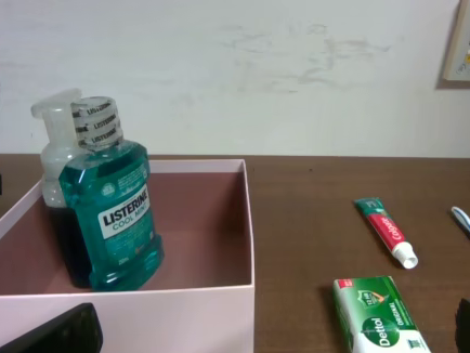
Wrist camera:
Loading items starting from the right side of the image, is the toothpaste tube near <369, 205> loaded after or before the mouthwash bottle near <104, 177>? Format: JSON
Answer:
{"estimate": "before"}
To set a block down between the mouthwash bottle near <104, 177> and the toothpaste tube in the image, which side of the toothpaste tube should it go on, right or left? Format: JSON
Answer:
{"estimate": "left"}
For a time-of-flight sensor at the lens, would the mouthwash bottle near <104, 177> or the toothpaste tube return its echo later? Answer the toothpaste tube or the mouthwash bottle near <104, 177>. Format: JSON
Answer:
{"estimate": "the toothpaste tube"}
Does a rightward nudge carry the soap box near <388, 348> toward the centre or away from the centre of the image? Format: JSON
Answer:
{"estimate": "away from the centre"}
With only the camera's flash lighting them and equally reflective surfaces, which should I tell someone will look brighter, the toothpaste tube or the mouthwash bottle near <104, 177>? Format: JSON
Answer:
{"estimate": "the mouthwash bottle"}
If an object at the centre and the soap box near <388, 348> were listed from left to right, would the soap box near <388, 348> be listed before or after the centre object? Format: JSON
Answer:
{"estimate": "after"}
